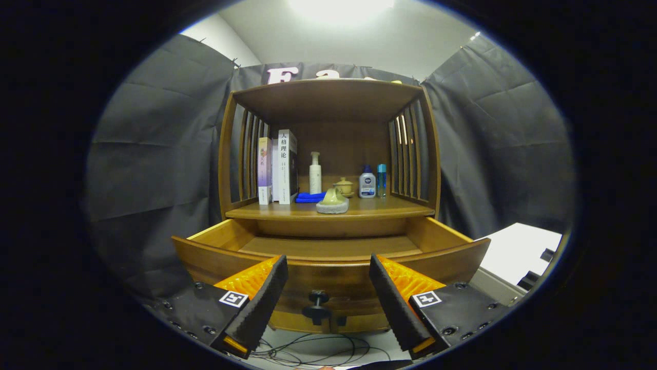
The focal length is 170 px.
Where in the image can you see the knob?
(317, 298)

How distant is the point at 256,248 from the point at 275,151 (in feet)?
1.173

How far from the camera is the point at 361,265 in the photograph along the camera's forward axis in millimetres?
161

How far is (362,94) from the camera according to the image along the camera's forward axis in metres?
0.407

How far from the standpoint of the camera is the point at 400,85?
33.3 centimetres

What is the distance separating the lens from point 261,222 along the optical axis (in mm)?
500

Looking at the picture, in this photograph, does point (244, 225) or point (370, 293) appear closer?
point (370, 293)

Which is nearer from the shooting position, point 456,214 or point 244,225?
point 244,225

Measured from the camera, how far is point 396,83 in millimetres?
331

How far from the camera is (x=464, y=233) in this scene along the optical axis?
753 millimetres

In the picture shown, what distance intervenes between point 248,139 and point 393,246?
22.80 inches

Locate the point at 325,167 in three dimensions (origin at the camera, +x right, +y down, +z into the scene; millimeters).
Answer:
(-32, -117, 693)

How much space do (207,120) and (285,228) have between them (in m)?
0.994

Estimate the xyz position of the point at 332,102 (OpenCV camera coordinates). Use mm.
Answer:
(-2, -328, 467)

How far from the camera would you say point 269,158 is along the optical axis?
50.6 cm

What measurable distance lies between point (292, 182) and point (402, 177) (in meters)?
0.393

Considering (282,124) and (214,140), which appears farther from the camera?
(214,140)

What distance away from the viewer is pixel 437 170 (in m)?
0.342
